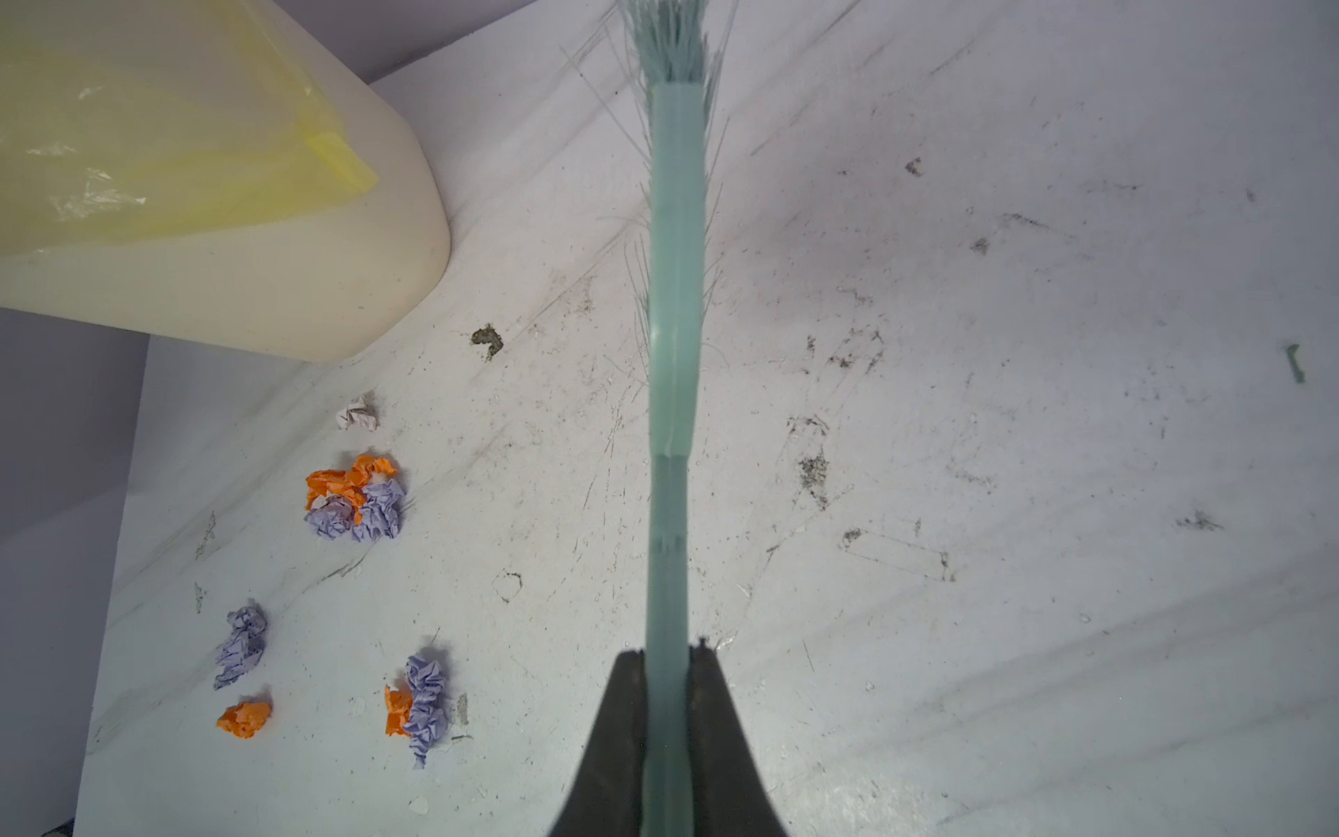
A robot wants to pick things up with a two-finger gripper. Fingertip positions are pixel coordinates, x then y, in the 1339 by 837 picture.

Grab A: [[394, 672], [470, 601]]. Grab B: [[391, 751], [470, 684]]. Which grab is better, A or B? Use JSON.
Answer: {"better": "B", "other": "slips"}

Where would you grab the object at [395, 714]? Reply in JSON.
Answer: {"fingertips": [[426, 783], [430, 638]]}

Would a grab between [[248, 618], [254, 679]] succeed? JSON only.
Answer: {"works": false, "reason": "finger_hits_object"}

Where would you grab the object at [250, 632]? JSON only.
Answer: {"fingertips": [[232, 691], [245, 599]]}

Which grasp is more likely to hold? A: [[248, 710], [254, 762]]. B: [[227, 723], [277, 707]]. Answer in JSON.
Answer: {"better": "B", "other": "finger_hits_object"}

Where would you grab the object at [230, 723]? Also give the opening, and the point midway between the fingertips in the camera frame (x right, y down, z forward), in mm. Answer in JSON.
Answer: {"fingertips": [[250, 686], [252, 748]], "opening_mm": 44, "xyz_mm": [-344, 246, 395]}

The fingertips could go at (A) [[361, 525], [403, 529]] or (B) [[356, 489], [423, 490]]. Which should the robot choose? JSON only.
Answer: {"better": "A", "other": "blocked"}

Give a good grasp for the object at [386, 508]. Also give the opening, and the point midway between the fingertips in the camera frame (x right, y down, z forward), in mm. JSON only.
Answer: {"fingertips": [[359, 555], [408, 465]], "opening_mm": 80, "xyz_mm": [-219, 78, 371]}

